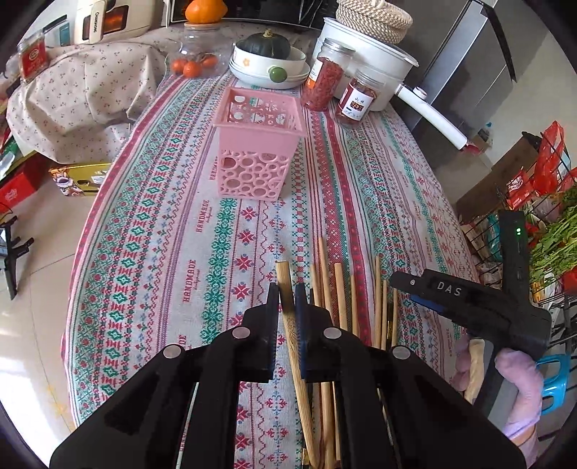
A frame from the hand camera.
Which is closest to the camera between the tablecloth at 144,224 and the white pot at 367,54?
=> That's the tablecloth.
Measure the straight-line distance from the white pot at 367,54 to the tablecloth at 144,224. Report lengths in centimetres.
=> The distance is about 48.3cm.
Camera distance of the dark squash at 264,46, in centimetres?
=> It's 32.0cm away.
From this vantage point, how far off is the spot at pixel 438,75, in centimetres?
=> Maybe 40.0cm.
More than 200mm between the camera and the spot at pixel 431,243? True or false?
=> true
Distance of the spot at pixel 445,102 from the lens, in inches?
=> Roughly 18.9in from the viewpoint.
